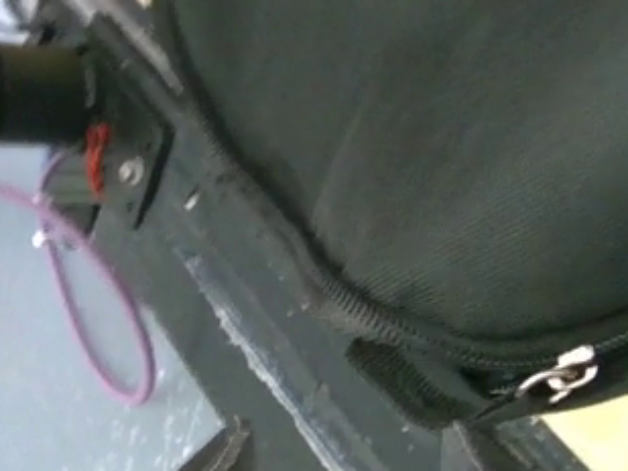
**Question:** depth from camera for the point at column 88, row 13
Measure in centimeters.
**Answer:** About 56.9 centimeters.

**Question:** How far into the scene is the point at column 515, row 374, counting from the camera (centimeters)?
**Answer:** About 17.6 centimeters.

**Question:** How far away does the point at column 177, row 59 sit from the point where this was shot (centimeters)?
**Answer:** It's 31.2 centimeters away.

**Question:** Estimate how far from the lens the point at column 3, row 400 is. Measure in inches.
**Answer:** Around 28.5 inches.

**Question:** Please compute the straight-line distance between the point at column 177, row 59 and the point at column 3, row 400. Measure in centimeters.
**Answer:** Estimated: 49.8 centimeters.

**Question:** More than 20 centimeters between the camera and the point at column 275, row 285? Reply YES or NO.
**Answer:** YES

